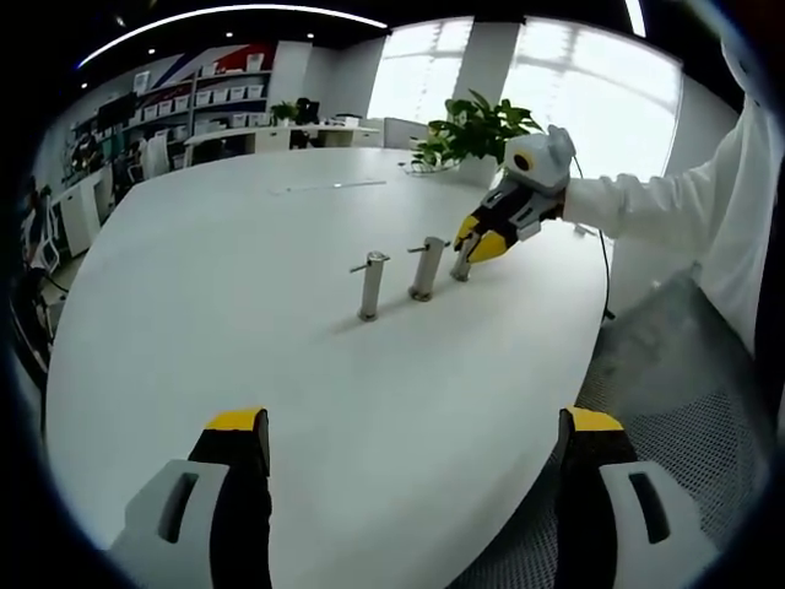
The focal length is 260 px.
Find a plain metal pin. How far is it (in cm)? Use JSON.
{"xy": [459, 273], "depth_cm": 31.8}
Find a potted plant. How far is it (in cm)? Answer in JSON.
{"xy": [470, 140], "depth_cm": 76.5}
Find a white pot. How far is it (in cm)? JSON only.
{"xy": [478, 172], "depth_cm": 82.2}
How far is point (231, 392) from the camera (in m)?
0.147
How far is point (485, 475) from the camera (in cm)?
14.2
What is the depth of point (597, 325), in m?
0.318
